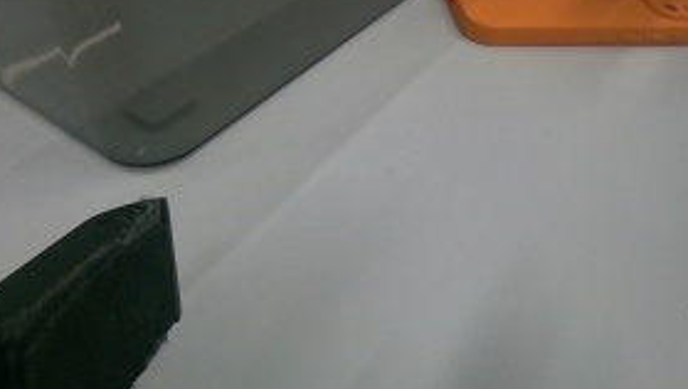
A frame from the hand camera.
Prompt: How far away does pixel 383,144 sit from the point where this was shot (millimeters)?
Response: 214 millimeters

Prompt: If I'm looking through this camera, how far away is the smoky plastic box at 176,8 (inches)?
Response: 6.5 inches

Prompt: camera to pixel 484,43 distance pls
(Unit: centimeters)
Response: 26.3 centimeters

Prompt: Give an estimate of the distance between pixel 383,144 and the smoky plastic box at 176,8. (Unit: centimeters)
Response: 9.0 centimeters

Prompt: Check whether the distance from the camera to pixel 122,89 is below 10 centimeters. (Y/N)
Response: N

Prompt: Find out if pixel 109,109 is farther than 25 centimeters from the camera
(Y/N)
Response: N

